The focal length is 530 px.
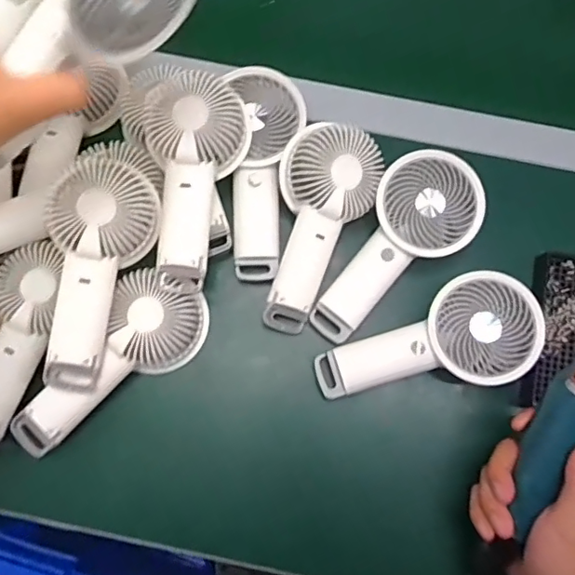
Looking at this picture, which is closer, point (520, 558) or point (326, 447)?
point (520, 558)

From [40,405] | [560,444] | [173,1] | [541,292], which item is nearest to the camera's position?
[173,1]

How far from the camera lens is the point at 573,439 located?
36.9cm

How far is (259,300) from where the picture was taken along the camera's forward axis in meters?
0.468

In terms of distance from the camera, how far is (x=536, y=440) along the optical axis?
38.6 centimetres

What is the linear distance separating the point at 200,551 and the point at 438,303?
0.282 meters

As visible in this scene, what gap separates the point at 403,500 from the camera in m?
0.445

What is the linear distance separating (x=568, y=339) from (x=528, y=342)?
0.048 m

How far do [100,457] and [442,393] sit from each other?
11.75 inches

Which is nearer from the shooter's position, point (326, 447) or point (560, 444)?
point (560, 444)

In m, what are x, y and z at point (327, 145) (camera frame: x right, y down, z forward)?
(0.033, -0.117, 0.437)

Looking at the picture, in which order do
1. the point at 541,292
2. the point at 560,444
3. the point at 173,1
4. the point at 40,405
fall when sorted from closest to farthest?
the point at 173,1, the point at 560,444, the point at 40,405, the point at 541,292

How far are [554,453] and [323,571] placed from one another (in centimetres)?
20.5

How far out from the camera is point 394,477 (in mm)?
449

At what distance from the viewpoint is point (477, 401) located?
46.6 cm

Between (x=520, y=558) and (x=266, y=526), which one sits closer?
(x=520, y=558)

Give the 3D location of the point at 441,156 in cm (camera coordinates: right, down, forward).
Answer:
(13.2, -11.2, 45.4)

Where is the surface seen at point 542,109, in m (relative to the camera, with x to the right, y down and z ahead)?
(0.266, -0.186, 0.552)

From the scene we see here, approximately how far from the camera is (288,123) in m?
0.466

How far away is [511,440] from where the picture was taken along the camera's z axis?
1.358 ft

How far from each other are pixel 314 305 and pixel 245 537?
0.201 metres

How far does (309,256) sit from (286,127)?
0.117 m

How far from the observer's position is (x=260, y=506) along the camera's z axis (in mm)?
447
